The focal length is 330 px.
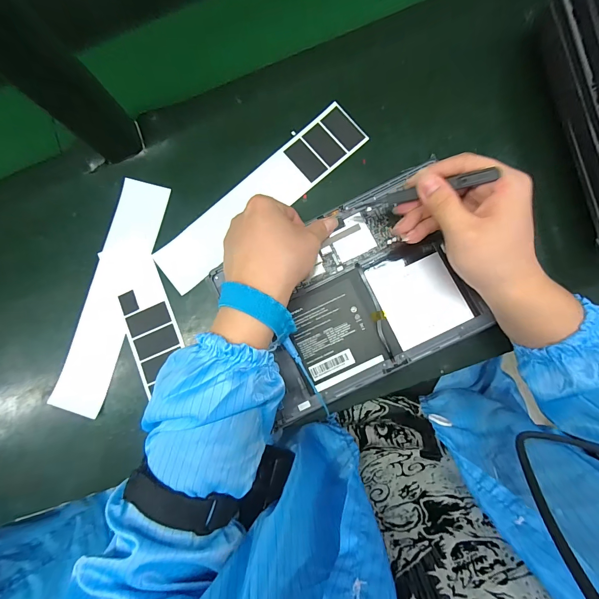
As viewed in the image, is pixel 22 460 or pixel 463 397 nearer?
pixel 463 397

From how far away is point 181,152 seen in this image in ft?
1.225

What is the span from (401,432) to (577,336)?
0.175 m

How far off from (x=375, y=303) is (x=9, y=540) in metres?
0.731

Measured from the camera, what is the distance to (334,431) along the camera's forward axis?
1.145ft

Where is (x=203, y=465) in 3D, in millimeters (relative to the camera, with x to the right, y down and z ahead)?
(-65, 112, 220)

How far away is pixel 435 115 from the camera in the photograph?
0.354m

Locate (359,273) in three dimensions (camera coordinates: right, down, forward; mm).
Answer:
(58, -25, 317)

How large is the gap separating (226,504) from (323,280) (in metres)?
0.204

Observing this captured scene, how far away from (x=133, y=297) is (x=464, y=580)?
36.9 cm

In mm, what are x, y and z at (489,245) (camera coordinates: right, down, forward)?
(139, -40, 239)

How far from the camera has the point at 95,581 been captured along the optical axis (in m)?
0.210

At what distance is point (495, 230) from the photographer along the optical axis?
237 mm

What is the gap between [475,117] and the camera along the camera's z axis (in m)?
0.349

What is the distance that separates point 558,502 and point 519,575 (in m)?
0.057

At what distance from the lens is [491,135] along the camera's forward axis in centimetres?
34.4

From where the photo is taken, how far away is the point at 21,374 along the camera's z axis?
372 mm

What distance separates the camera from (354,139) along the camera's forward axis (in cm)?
35.8

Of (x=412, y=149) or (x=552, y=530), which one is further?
(x=412, y=149)

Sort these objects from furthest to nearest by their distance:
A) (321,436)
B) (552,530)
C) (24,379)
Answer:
(24,379), (321,436), (552,530)

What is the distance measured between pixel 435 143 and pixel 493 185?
0.463 ft

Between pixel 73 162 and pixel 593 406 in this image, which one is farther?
pixel 73 162

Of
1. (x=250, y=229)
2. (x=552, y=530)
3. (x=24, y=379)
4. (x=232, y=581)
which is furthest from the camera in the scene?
(x=24, y=379)
